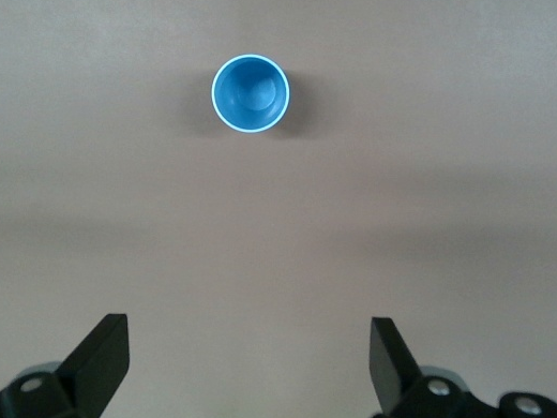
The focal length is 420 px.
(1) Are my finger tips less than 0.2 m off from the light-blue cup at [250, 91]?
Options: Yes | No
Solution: No
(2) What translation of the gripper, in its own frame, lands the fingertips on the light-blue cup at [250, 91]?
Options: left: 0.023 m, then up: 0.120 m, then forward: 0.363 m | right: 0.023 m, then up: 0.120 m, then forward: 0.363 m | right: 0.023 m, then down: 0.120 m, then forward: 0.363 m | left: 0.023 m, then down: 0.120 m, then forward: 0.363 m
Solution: left: 0.023 m, then up: 0.120 m, then forward: 0.363 m
